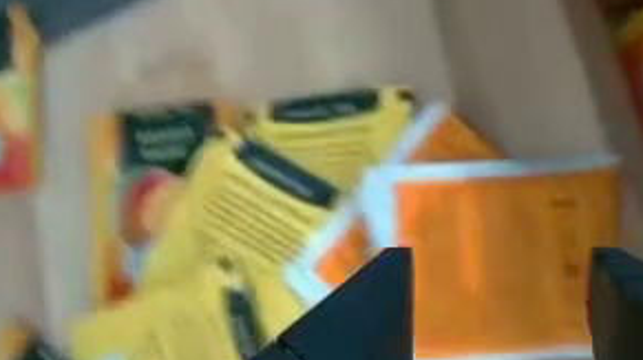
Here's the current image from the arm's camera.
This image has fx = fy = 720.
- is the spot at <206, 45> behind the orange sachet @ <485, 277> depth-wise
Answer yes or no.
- Yes.
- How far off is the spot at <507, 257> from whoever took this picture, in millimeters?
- 220 millimeters.
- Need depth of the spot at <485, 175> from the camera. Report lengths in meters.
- 0.228 meters.
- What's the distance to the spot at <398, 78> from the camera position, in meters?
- 0.254 meters.
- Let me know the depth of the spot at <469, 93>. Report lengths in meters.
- 0.243 meters.
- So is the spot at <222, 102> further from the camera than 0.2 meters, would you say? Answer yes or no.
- Yes.
